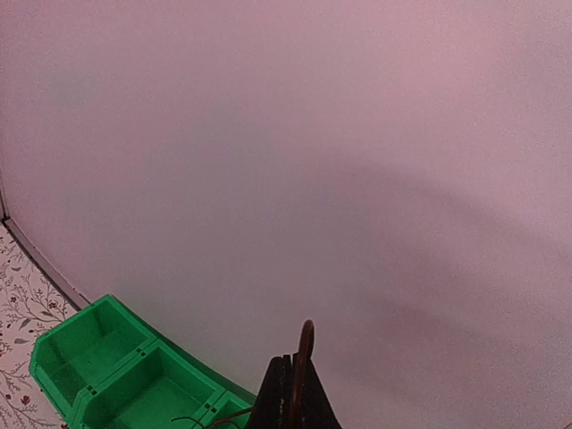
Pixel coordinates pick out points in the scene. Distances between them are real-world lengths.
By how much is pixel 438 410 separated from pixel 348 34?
1.147ft

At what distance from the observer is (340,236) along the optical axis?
0.728 ft

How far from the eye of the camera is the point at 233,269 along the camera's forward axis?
279 mm

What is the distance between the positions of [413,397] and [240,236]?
0.235 m

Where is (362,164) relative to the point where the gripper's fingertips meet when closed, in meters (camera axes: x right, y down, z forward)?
(0.048, -0.084, 0.103)

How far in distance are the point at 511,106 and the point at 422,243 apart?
11.0cm

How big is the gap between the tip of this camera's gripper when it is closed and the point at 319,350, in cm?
20.0

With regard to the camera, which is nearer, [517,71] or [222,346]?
[517,71]

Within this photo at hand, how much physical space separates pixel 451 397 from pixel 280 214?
0.246m

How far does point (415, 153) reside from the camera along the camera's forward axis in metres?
0.179

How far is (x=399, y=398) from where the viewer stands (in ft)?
0.845

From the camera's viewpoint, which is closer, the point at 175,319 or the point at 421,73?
the point at 421,73

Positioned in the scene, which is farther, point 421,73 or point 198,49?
point 198,49

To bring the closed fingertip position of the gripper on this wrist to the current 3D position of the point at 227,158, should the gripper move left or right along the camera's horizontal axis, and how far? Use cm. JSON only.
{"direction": "left", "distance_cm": 4.9}

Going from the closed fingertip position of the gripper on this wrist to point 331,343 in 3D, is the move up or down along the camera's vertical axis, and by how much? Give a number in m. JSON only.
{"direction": "down", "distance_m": 0.070}

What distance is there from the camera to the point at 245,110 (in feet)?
0.711

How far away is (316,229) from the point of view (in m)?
0.228

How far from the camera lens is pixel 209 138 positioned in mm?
239

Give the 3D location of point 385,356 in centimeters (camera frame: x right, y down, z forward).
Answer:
(8.9, 12.9, 24.5)

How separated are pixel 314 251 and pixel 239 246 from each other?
6.9 cm

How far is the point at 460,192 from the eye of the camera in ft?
0.573

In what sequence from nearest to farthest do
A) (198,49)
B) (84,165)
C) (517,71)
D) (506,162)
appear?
(517,71) < (506,162) < (198,49) < (84,165)

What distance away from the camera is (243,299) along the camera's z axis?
289mm

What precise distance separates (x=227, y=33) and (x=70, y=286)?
56.8 centimetres

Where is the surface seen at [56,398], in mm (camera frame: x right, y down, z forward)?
(-307, 247, 272)

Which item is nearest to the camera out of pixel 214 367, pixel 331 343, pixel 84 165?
pixel 331 343

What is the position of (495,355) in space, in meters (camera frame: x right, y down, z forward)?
(0.179, 0.122, 0.200)
